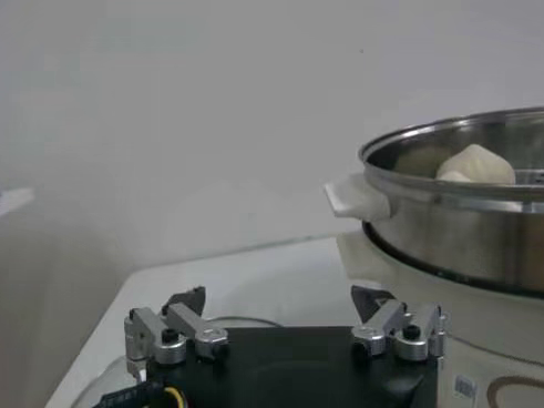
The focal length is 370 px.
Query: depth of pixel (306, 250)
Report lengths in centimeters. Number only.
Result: 67.7
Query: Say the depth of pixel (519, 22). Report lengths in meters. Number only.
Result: 0.619
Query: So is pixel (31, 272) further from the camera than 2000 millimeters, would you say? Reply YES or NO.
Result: NO
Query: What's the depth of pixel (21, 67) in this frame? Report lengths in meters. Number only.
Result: 0.593
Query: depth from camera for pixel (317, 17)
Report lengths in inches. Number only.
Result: 23.5
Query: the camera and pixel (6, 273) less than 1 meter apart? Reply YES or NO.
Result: YES
